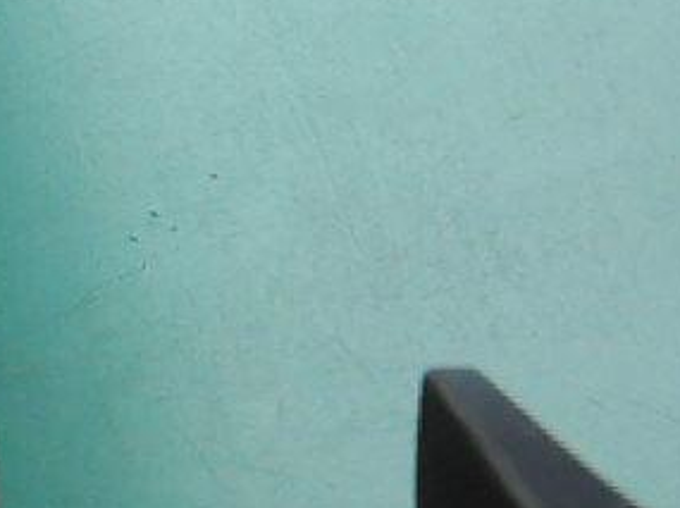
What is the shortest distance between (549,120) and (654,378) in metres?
0.111

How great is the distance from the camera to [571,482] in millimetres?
97

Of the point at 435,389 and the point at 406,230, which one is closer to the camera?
the point at 435,389

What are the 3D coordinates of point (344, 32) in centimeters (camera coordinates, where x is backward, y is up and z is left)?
(-50.6, 9.6, -0.2)

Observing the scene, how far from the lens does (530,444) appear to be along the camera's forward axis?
10.3 cm

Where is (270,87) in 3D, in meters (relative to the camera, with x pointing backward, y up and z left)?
(-0.492, 0.070, 0.029)

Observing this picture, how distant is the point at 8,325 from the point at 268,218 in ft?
0.359

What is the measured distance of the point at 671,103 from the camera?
1.644ft

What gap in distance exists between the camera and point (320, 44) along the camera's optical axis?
50.3 centimetres

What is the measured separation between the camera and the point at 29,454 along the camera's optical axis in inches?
16.61

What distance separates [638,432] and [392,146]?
14.0cm

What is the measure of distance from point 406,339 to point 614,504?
0.357 metres

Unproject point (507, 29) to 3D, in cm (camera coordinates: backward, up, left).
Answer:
(-51.1, 9.6, -7.1)

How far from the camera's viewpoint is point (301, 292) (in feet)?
1.495

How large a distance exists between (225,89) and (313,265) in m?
0.088

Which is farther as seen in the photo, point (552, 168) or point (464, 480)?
point (552, 168)

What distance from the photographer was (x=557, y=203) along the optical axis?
479 mm

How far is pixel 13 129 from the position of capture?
1.560ft

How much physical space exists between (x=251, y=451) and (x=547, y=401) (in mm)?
108

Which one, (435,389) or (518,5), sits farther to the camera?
(518,5)

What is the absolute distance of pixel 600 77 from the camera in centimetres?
50.4
